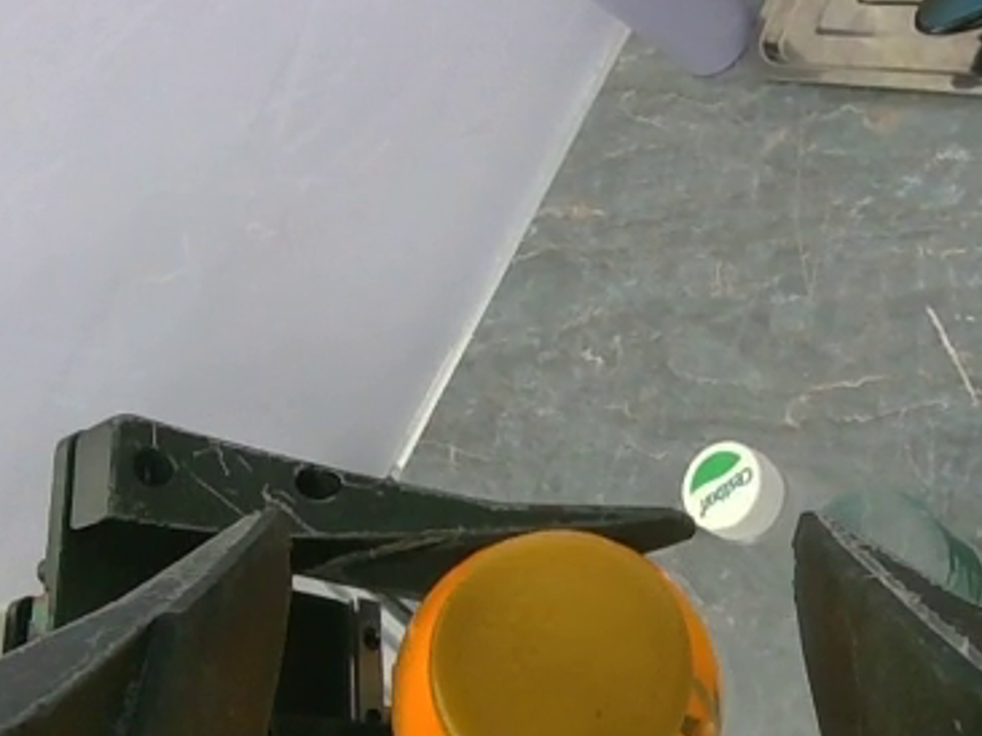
(1) To move the view from the cap at [731, 492] over to the orange bottle at [556, 680], should the camera pan right or left?
Solution: left
(2) If a background remover erased everything farther away than the nearer of the orange bottle at [556, 680] and the cap at [731, 492], would the orange bottle at [556, 680] survive?
Solution: yes
(3) Suppose a fan blew on the cap at [731, 492] from the side that faces away from the centre of the picture. Which way would it get pushed, right or left?
Solution: left
(4) Working up from the photo's lower edge, would the orange bottle at [556, 680] be met sooner than the cap at [731, 492]?
Solution: yes
